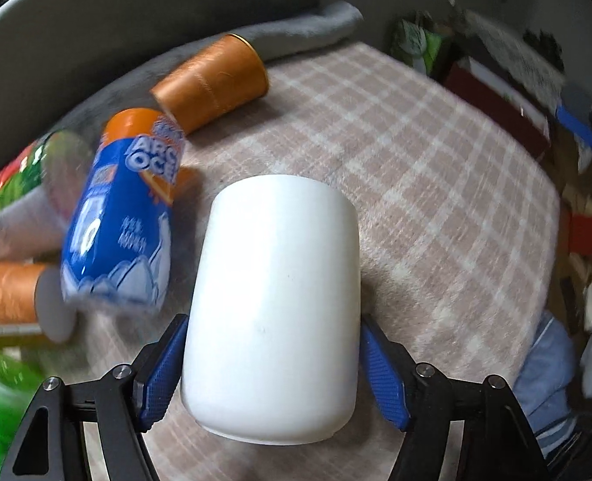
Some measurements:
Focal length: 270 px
The camera is separated from pixel column 119, row 394 by 56 millimetres.
Between pixel column 68, row 239 and pixel column 95, row 409, the distance is 93 millimetres.
The estimated depth of pixel column 450, row 299 from the camera is 159 millimetres.
Pixel column 68, row 239 appears at a camera distance of 101 millimetres.
The depth of pixel column 244, row 192 is 101 millimetres.
Pixel column 95, row 409 lies at roughly 52 millimetres from the camera.
The picture puts pixel column 98, row 162 at a depth of 123 millimetres.
The camera's distance to pixel column 111, row 352 comes out to 133 millimetres.
